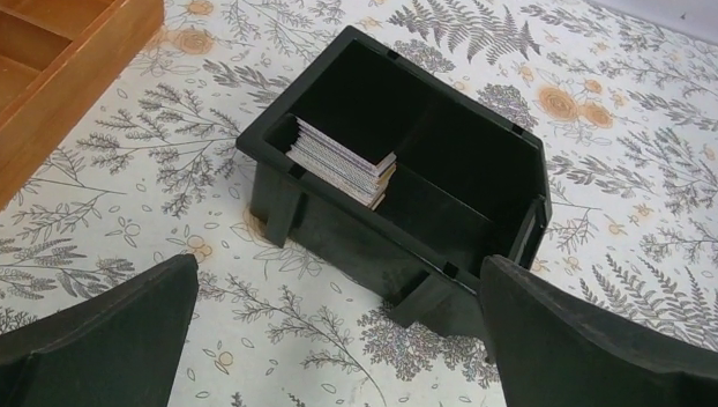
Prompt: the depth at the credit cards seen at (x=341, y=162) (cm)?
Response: Approximately 27.7 cm.

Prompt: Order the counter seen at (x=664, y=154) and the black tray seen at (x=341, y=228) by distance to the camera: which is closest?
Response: That would be the black tray.

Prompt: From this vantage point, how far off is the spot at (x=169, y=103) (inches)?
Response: I'd say 13.3 in.

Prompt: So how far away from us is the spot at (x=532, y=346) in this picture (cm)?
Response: It's roughly 11.3 cm from the lens.

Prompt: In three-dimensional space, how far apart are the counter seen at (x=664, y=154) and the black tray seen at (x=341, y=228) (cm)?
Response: ~35.1 cm

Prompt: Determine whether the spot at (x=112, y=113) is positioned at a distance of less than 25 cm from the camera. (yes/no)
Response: No.

